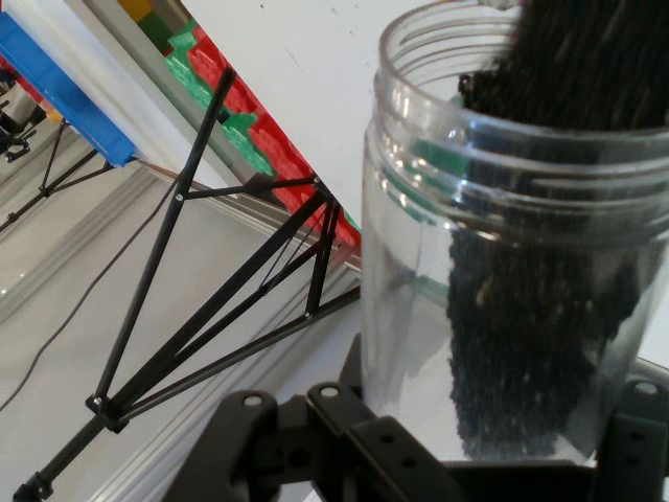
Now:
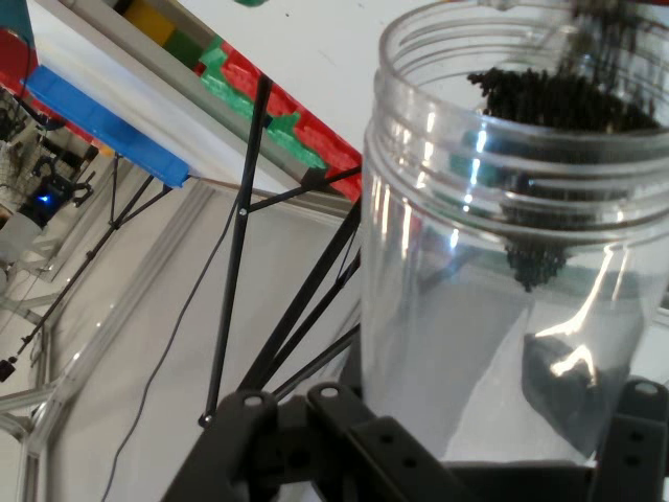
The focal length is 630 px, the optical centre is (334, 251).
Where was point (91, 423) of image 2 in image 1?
out of view
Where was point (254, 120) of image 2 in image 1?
[209, 111]
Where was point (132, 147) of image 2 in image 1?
[80, 116]
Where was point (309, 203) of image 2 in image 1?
[246, 207]
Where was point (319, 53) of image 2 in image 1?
[285, 53]
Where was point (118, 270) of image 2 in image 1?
[38, 239]
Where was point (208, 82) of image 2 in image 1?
[172, 64]
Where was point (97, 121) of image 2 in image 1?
[50, 82]
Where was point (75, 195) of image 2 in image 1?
[10, 149]
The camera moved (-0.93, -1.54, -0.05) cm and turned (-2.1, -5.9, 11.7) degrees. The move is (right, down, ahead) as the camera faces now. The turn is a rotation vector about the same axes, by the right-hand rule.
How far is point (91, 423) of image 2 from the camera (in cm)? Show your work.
In image 1: out of view, so can't triangulate
Depth ≈ 282.1 cm
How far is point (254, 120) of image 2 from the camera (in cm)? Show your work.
In image 1: (209, 111)
Lens distortion: small
Without the rotation = (209, 111) rotated by (2.1, 5.9, -11.7) degrees = (246, 111)
Parallax in y = 111 - 120 = -9 px, too small to triangulate
Depth ≈ 85.7 cm
